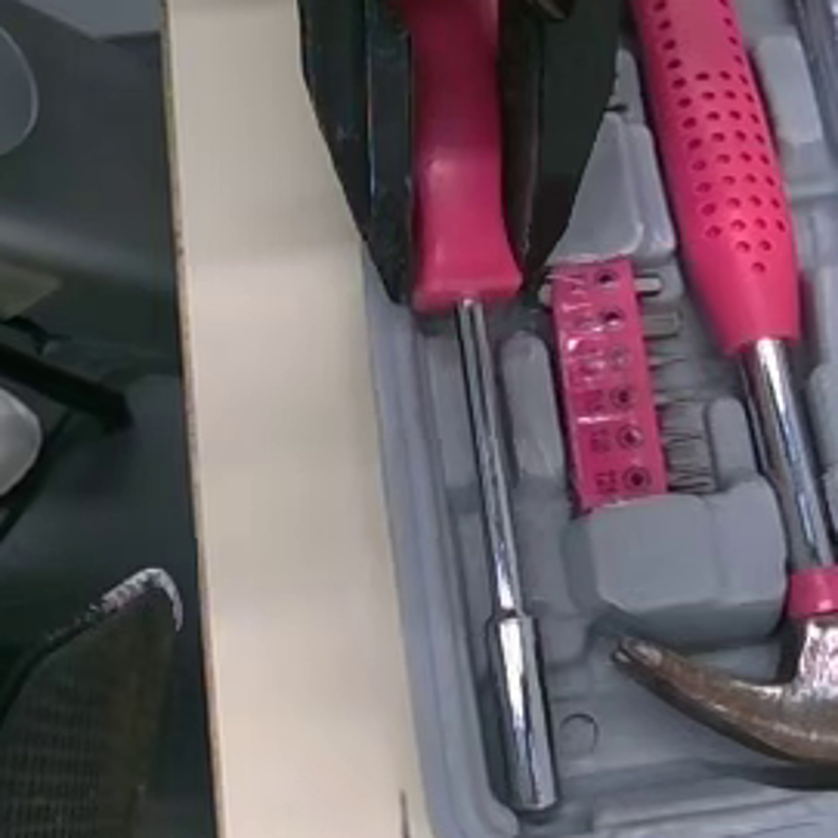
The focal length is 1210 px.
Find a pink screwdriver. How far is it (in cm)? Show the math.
Position in the image: (718, 156)
Endpoints: (701, 301), (798, 280)
Span in the image = √((798 − 701)² + (301 − 280)²) = 99 px
Real span ≈ 1.8 cm
Distance from the camera = focal length × real span / span in the image = 1210 × 1.8 / 99 = 22.0 cm
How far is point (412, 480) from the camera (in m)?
0.213
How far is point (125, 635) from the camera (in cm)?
9.1
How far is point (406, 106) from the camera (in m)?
0.198
